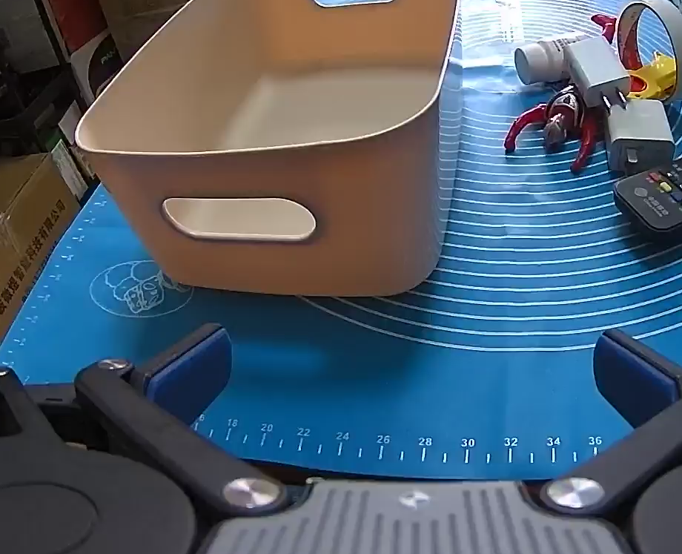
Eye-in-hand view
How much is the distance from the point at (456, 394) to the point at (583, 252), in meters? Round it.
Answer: ~0.11 meters
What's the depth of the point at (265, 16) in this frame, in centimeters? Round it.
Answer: ~46 centimeters
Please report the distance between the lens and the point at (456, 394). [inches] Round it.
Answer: ~10 inches
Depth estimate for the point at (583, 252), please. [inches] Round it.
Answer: ~12 inches
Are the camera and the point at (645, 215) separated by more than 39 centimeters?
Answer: No
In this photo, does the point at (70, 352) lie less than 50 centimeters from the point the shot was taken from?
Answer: Yes
